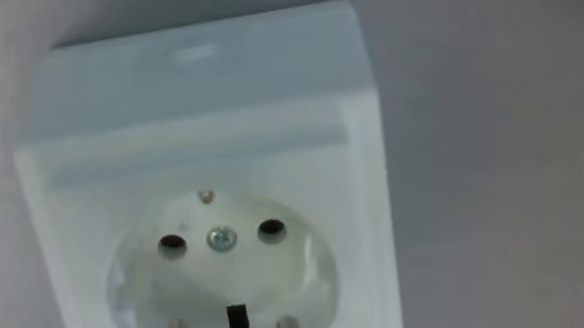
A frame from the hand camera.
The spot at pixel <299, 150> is 5 cm above the table.
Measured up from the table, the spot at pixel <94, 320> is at 5 cm.
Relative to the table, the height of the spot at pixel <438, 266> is 0 cm.
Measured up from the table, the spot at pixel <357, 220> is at 5 cm.
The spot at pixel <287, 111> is 5 cm above the table.
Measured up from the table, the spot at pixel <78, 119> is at 4 cm.
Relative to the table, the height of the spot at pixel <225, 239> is 3 cm.
